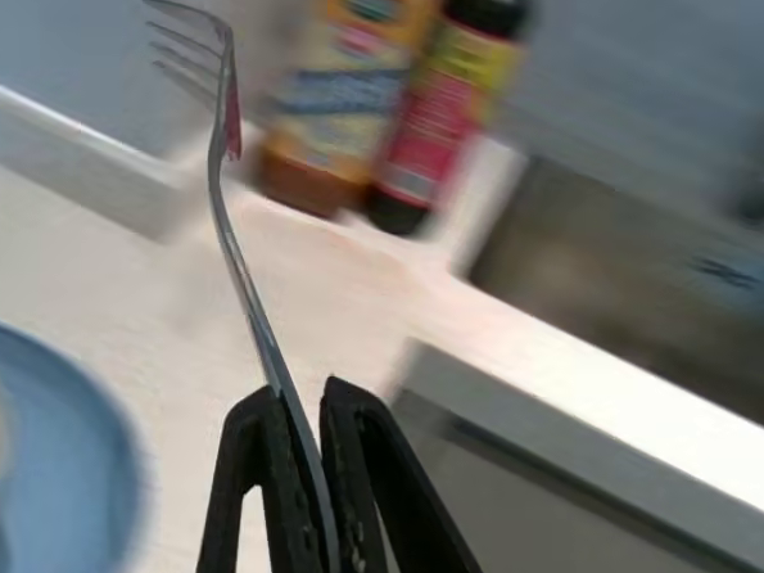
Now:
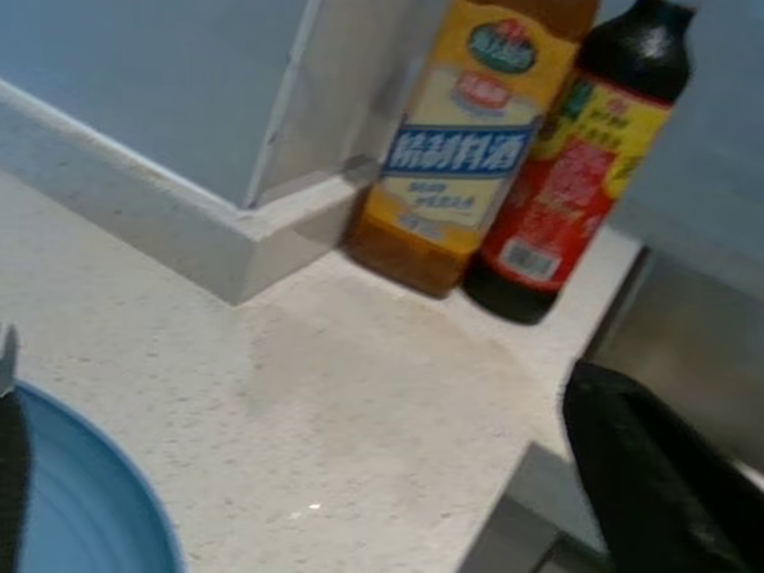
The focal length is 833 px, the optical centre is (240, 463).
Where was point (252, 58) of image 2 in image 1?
[155, 29]
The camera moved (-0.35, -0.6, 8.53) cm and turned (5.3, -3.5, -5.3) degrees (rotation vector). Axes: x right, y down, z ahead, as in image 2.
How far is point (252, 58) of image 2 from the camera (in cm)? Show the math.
Match in image 1: (155, 29)
Lens distortion: small
With the camera's turn undone = (155, 29) rotated by (-5.3, 3.5, 5.3) degrees = (244, 120)
Parallax in y = 120 - 58 = 62 px
Pixels from centre = 120 - 463 = -343 px
Depth = (focal length * move down - pixels from centre * move ahead) / parallax = (833 * (-0.6) - (-343) * 8.53) / 62 = (-499.8 - (-2925.79)) / 62 = 2425.99 / 62 = 39.1 cm
